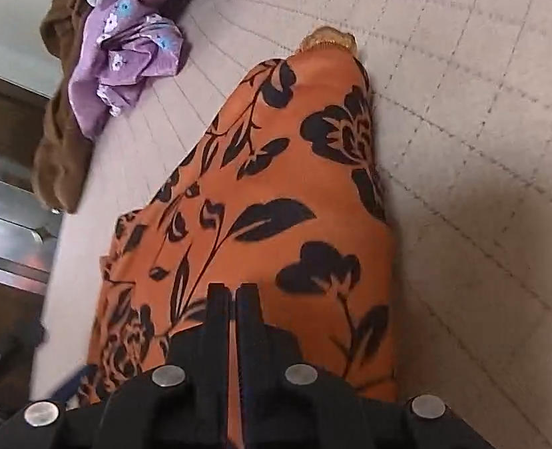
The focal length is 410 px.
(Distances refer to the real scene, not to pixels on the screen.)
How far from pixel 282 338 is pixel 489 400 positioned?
8.7 cm

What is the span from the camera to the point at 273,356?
0.298 feet

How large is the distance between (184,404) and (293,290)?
0.069 meters

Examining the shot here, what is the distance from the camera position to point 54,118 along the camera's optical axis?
0.671 meters

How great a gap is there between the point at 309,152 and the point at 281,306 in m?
0.071

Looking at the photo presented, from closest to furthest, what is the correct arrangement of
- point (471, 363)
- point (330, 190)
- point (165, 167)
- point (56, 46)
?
point (471, 363) < point (330, 190) < point (165, 167) < point (56, 46)

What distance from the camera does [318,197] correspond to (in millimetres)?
161

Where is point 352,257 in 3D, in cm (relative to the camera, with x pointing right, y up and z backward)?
(2.8, -1.2, -14.7)

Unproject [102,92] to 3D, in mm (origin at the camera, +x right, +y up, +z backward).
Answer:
(-245, 187, -523)

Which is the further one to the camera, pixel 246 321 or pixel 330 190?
pixel 330 190

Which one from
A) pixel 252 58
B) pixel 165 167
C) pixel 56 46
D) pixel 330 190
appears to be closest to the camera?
pixel 330 190

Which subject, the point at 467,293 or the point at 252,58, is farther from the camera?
the point at 252,58

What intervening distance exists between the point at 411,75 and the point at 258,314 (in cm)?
15.3

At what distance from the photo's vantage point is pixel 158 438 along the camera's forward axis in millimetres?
68

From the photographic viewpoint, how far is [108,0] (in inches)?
17.49

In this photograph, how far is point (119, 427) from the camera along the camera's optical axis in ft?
0.207

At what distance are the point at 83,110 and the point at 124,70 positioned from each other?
0.159 metres

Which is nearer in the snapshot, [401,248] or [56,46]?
[401,248]

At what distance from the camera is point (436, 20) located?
18.8cm

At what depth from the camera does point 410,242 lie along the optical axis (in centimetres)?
17.2

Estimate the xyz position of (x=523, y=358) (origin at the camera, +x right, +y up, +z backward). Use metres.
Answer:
(0.087, -0.048, -0.119)

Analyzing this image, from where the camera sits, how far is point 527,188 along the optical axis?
0.135 meters

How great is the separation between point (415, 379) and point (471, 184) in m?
0.081
